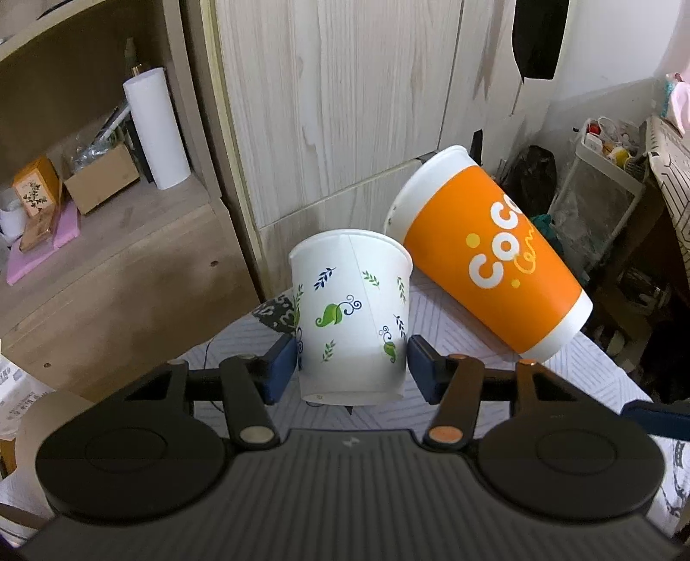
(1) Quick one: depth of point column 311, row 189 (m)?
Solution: 0.450 m
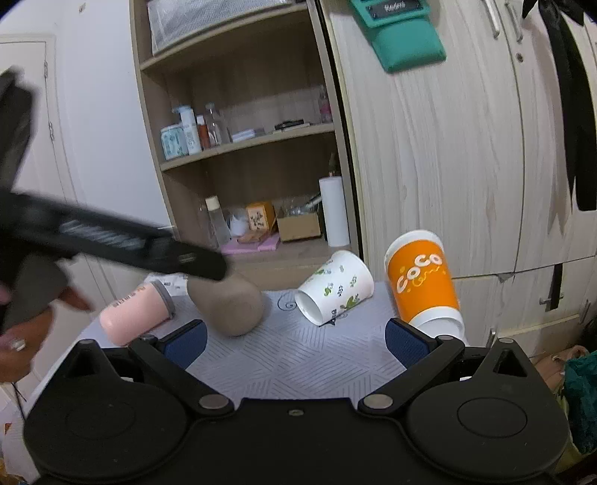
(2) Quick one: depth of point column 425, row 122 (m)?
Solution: 0.443 m
